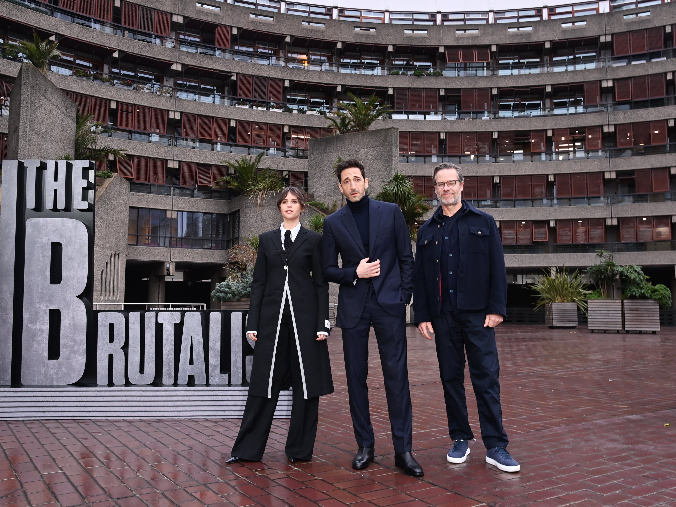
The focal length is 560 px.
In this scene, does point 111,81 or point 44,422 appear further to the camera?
point 111,81

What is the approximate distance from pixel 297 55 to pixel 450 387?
38.4 metres

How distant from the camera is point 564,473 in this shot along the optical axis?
3.76 m

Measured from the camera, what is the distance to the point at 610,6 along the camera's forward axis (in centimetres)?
3906

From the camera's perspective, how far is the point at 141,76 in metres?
34.6

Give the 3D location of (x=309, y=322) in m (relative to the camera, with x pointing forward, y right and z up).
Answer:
(4.30, -0.22, -0.53)

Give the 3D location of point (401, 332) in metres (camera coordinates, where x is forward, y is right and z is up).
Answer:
(4.09, 0.46, -0.57)

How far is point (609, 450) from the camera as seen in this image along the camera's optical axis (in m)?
4.31

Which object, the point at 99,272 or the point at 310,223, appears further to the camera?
the point at 310,223

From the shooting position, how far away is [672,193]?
115 feet

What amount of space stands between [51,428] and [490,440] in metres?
3.83

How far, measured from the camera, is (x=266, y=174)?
27.0 metres

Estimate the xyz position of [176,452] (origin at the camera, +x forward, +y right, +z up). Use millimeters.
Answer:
(4299, -1244, -1528)

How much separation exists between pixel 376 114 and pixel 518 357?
15.8 m

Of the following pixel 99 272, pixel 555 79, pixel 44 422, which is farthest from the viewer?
pixel 555 79

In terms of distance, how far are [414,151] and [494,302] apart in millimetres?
34918

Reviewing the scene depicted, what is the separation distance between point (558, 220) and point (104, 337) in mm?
34980

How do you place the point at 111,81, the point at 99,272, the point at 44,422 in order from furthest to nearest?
the point at 111,81
the point at 99,272
the point at 44,422

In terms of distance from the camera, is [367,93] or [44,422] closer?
[44,422]

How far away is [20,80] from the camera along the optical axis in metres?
19.5

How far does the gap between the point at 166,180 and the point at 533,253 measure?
23584 millimetres

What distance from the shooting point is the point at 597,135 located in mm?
37062

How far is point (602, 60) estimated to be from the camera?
125ft
